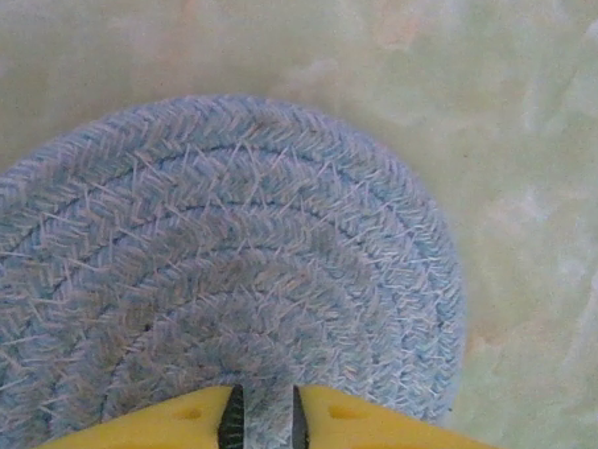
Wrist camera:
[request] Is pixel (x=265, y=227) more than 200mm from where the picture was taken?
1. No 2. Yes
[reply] 1. No
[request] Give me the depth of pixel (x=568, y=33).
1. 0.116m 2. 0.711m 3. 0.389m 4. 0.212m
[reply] 1. 0.116m
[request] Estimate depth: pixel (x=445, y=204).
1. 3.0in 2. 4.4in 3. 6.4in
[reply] 2. 4.4in
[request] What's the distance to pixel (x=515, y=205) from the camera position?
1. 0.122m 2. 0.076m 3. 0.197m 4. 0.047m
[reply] 1. 0.122m
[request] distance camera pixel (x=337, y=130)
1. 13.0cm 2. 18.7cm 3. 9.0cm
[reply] 3. 9.0cm
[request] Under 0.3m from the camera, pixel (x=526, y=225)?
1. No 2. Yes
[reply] 2. Yes
